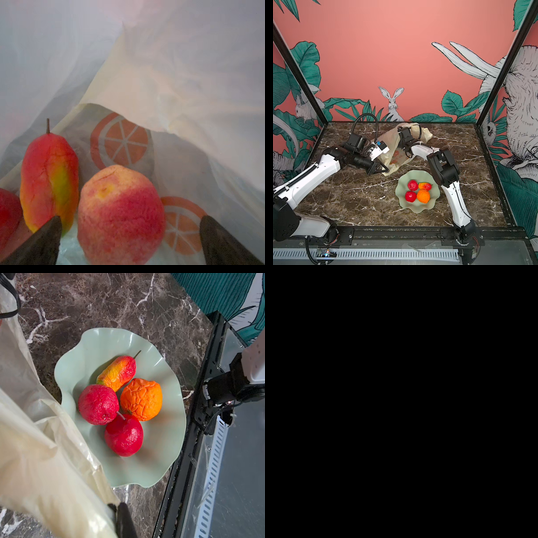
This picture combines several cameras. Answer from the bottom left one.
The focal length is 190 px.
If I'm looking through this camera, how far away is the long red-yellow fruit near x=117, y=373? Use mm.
303 mm.
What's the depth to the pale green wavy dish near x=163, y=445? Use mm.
Its depth is about 322 mm.
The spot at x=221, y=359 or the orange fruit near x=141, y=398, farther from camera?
The spot at x=221, y=359, it's more distant.
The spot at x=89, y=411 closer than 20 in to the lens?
Yes
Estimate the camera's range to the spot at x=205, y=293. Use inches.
Around 24.7 in.
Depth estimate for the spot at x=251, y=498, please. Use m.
Depth: 0.498 m.
